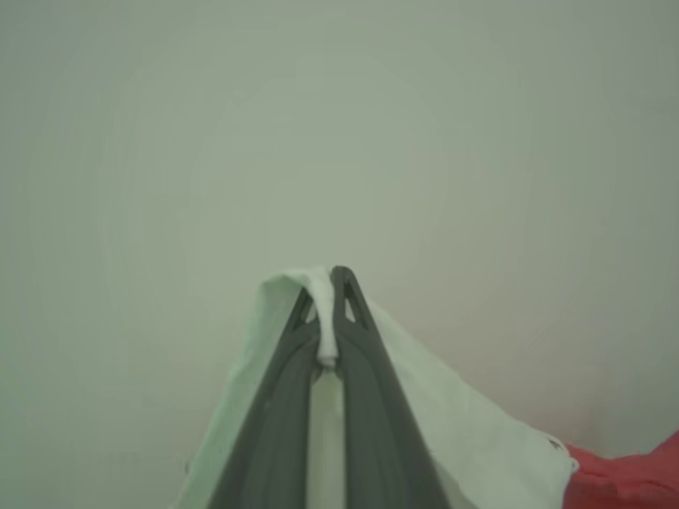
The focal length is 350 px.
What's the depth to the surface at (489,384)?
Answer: Approx. 28.1 centimeters.
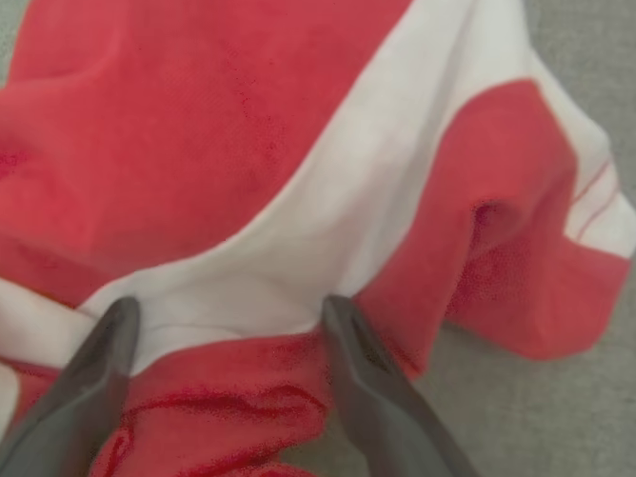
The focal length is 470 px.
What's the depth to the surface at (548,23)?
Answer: Approx. 13.8 centimeters.
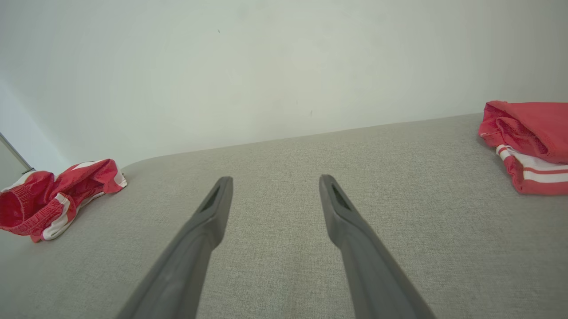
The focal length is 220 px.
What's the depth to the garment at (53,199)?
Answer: Approx. 36.7 centimeters.
